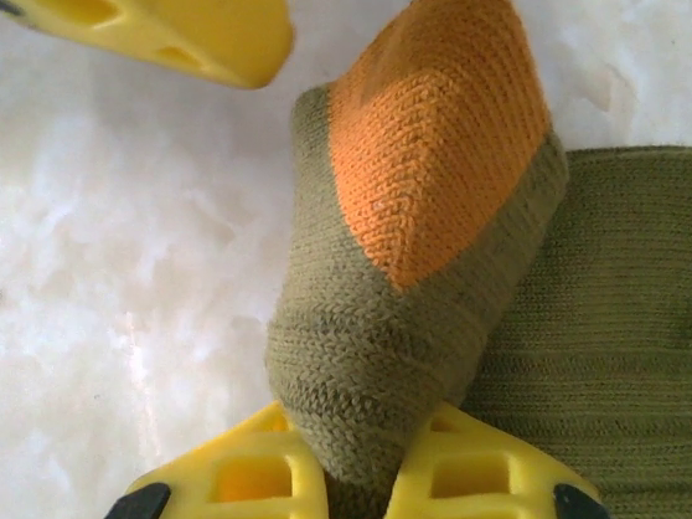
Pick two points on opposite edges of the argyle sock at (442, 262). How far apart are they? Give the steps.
Real span: about 4.4 cm
Edges: (291, 245), (526, 273)
Span in pixels = sqrt((526 - 291)^2 + (273 - 245)^2) = 237 px
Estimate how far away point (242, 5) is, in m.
0.07
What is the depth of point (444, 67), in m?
0.07
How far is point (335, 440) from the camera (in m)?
0.07
